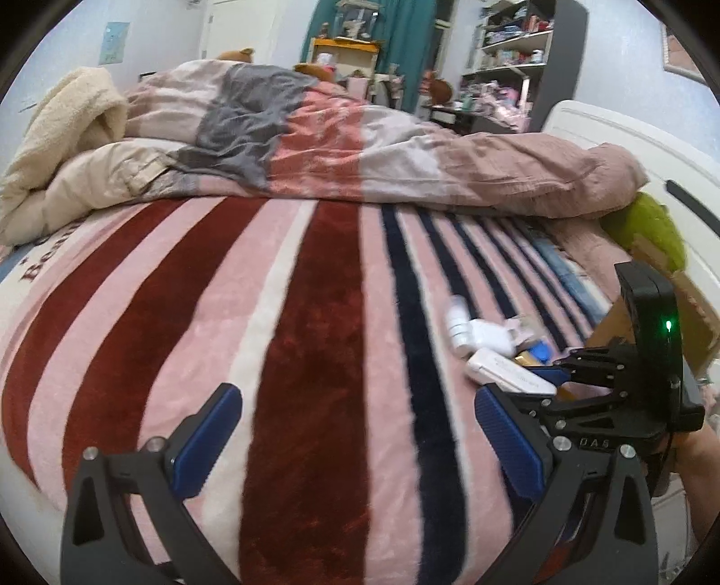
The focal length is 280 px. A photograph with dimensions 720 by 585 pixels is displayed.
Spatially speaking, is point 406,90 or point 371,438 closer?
point 371,438

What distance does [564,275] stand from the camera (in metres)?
0.44

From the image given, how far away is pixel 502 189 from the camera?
0.46 m

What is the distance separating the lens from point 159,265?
238mm

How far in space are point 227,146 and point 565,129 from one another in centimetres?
151.0

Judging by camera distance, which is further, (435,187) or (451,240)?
(435,187)

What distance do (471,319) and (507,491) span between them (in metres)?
0.18

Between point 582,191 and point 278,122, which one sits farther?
point 582,191

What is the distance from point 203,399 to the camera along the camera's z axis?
0.15 meters

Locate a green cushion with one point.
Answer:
(653, 230)

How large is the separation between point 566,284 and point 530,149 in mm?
322

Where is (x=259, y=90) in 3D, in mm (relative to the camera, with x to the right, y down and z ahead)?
(-210, -452, 425)

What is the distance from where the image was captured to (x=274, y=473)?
132 millimetres

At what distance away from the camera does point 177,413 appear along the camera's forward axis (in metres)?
0.14

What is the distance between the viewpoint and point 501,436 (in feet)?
0.26

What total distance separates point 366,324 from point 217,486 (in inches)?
6.81

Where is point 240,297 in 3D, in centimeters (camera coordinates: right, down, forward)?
(-10.7, -0.6, 23.2)

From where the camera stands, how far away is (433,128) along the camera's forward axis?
0.50 meters

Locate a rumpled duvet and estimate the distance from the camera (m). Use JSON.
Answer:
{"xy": [360, 149], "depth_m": 0.433}
